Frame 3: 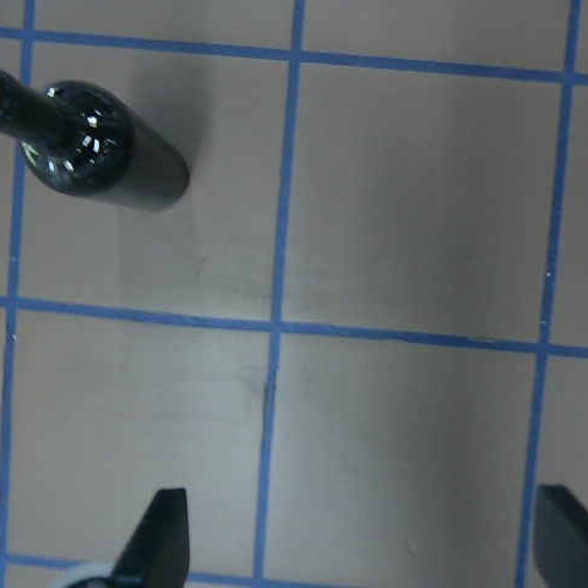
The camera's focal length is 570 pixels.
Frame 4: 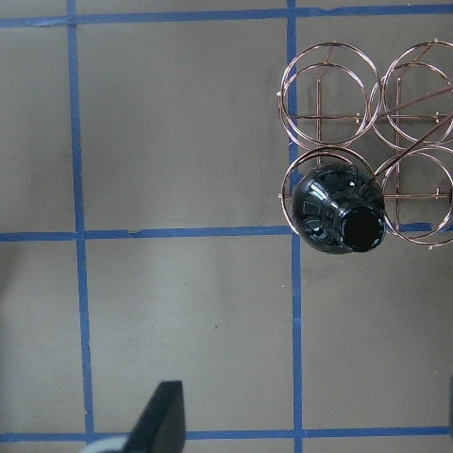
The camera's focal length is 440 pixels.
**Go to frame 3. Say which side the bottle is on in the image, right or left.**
Left.

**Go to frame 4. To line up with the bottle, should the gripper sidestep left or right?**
Right.

